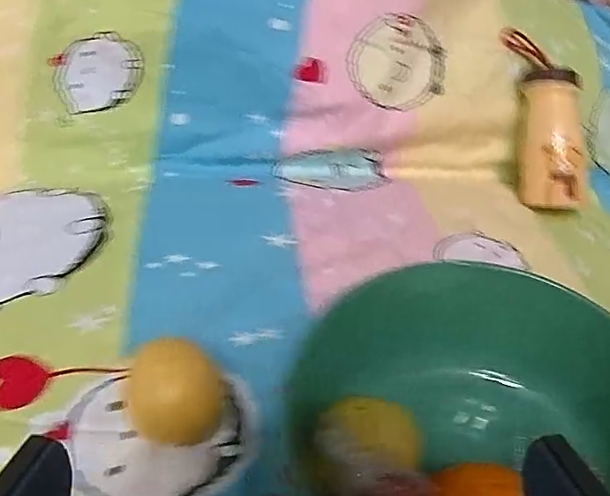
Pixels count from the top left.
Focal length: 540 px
<question>In this picture, how far from the camera is the spot at pixel (360, 178)?</question>
<answer>52.3 cm</answer>
<question>How far away from the viewer does the spot at pixel (353, 341) sit?</question>
<answer>27.1 cm</answer>
<question>Need to know the nearer one: the spot at pixel (178, 255) or the spot at pixel (488, 41).</question>
<answer>The spot at pixel (178, 255)</answer>
<question>Give the depth of the spot at pixel (199, 426) relative to the camera.</question>
<answer>25.6 cm</answer>
<question>distance from camera to the spot at pixel (410, 8)?</question>
<answer>46.9 cm</answer>
<question>depth from camera for the spot at pixel (555, 483)</question>
<answer>8.9 cm</answer>
